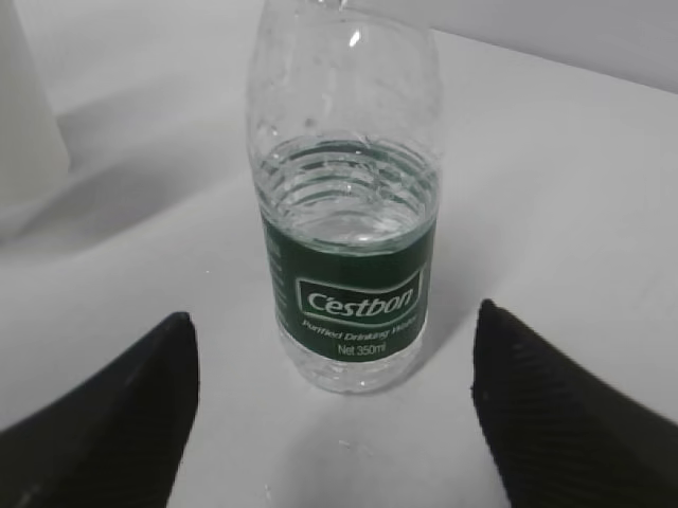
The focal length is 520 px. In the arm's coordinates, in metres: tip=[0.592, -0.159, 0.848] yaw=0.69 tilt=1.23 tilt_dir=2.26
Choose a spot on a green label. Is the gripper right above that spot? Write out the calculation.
Green label: pixel (350, 279)
Going straight down, the gripper lands at: (331, 489)
Offset right in the picture ≈ 0.005 m
Offset up in the picture ≈ 0.034 m
Picture right, in the arm's axes = (cos(yaw), sin(yaw)) = (cos(0.69), sin(0.69)) = (0.771, 0.637)
Picture up, in the arm's axes = (-sin(yaw), cos(yaw)) = (-0.637, 0.771)
Move = offset right × picture right + offset up × picture up = 0.005 × (0.771, 0.637) + 0.034 × (-0.637, 0.771) = (-0.018, 0.029) m
Goal = tip + move = (0.592, -0.159) + (-0.018, 0.029) = (0.574, -0.130) m
Length of the move = √((-0.018)² + 0.029²) = 0.034 m
Lined up (within 0.02 m)? 0.034 ≥ 0.02, so no
